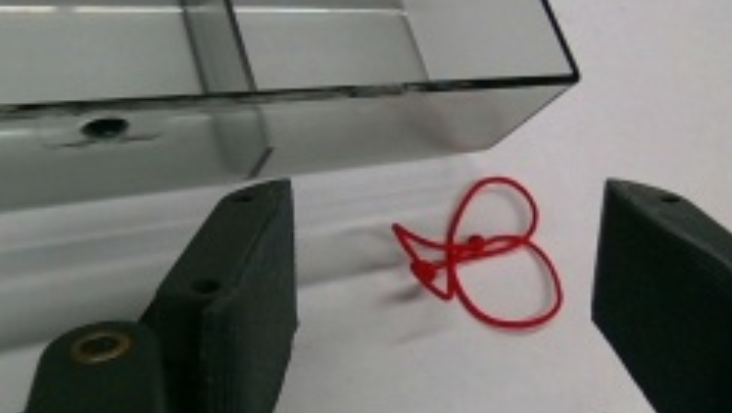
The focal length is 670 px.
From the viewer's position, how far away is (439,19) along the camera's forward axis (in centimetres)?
16.9

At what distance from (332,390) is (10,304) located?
6.1 cm

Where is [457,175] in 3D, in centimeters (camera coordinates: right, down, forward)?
(2.4, -0.8, 16.9)

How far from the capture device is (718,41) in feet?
0.80

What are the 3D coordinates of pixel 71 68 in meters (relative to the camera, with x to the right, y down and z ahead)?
(-0.059, -0.028, 0.139)

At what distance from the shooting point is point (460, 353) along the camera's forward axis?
0.15m

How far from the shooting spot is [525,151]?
181 mm

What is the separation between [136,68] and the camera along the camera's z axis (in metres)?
0.14

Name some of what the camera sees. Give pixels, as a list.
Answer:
- clear compartment box [133,29]

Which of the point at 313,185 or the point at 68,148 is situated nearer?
the point at 68,148

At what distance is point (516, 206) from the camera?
173 millimetres

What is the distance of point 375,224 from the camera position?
15.4 centimetres

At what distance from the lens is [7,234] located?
124 millimetres

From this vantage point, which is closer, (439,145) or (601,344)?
(439,145)

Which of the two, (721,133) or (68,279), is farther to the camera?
(721,133)

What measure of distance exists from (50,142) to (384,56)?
0.318ft

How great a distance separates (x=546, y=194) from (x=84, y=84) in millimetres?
116

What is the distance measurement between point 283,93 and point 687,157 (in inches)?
6.15
